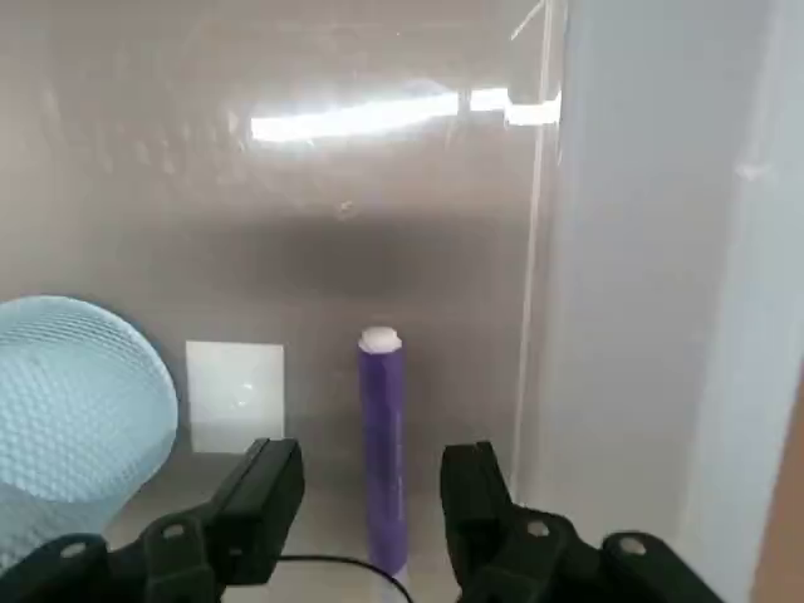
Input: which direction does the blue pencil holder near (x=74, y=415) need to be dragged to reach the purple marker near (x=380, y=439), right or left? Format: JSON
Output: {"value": "right"}
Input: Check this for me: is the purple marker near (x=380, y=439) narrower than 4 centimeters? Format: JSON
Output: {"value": true}
